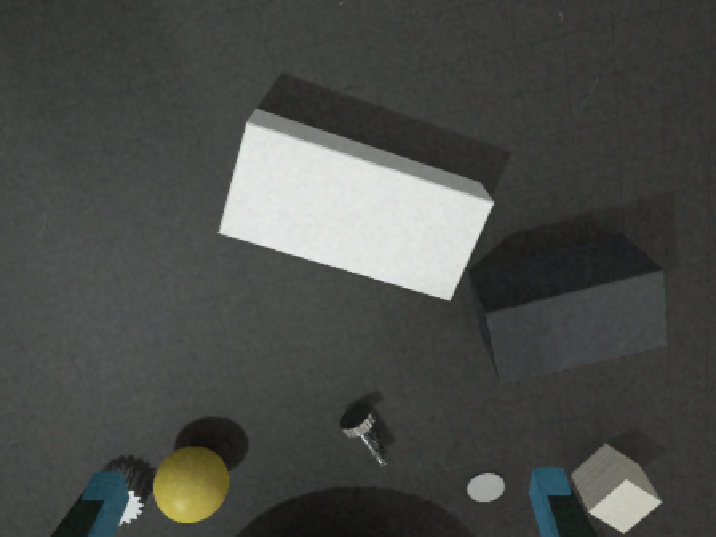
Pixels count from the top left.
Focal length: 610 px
**Question:** Compared with the ball @ (190, 485), is the block @ (354, 206) farther from the camera?
1. Yes
2. No
**Answer:** 2

**Question:** How far is the block @ (354, 206) from point (369, 221)? [millimetres] Roughly is fine.
**Answer:** 10mm.

**Question:** How much is the distance from the coin @ (486, 486) to the bolt @ (360, 425)?
1. 100mm
2. 60mm
3. 36mm
**Answer:** 1

**Question:** Point (430, 69) from the ball @ (190, 485), distance?
1. 387mm
2. 239mm
**Answer:** 2

**Question:** How far apart, point to point, are point (598, 43) and point (619, 491)?
1. 236mm
2. 392mm
3. 1086mm
4. 653mm
**Answer:** 1

**Question:** At what distance from the camera does the coin @ (486, 486) appear?
1. 214mm
2. 369mm
**Answer:** 2

**Question:** Let me know the depth of point (194, 283).
1. 521mm
2. 185mm
3. 875mm
4. 310mm
**Answer:** 4

**Question:** What's the camera's distance to the bolt @ (360, 425)?
1. 479mm
2. 327mm
**Answer:** 2

